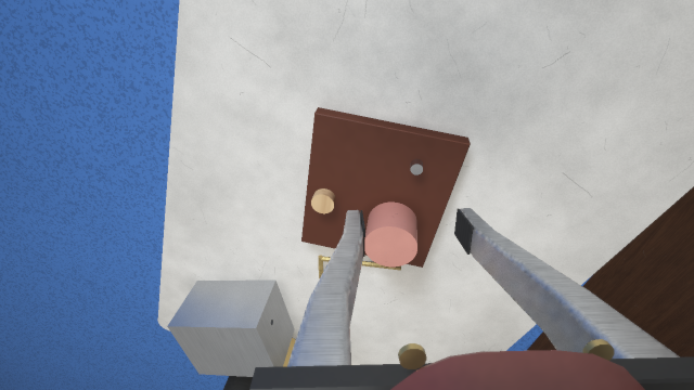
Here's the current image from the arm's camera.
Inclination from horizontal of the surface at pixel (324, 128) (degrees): 0
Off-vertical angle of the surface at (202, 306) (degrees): 0
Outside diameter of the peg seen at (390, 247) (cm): 3
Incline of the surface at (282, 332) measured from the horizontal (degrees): 90
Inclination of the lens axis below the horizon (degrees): 55
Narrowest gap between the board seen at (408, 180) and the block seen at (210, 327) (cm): 6
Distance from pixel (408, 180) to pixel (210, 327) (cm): 19
